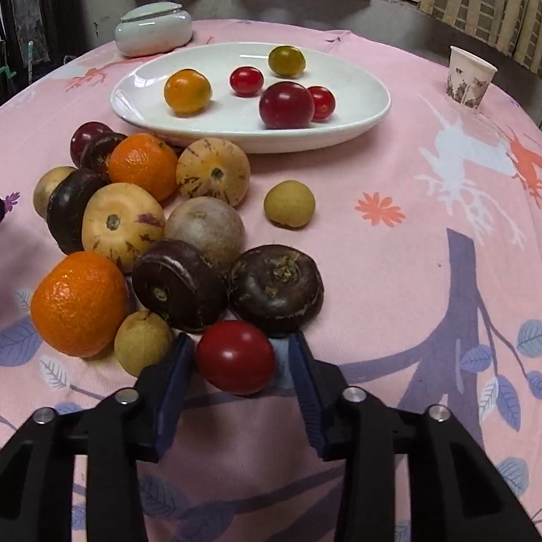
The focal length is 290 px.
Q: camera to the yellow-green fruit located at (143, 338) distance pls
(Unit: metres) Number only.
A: 0.105
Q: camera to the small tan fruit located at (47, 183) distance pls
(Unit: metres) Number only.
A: 0.159
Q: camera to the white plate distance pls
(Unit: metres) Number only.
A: 0.232
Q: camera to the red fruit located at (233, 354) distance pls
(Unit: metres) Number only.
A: 0.103
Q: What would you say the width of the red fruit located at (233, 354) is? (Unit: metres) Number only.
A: 0.031
